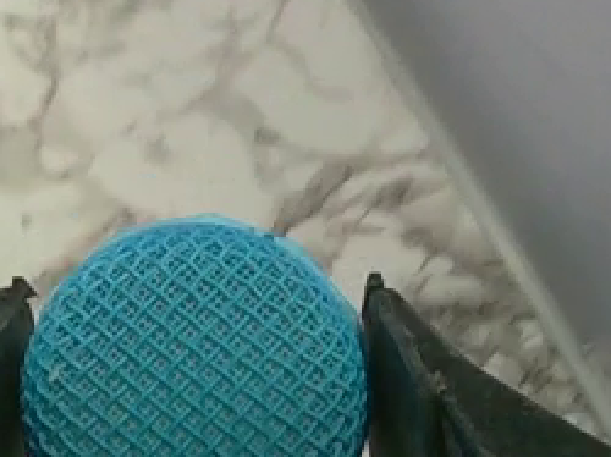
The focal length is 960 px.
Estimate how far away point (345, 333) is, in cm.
12.7
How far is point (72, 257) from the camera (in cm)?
49.6
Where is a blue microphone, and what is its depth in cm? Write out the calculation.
Pixel: (194, 367)
Opposite edges: (22, 421), (364, 379)
Size in pixels = √((364 − 22)² + (421 − 379)²) = 345 px
Actual size ≈ 4.4 cm
Depth = focal length × actual size / size in pixels = 960 × 4.4 / 345 = 12.2 cm
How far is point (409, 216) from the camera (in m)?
0.530
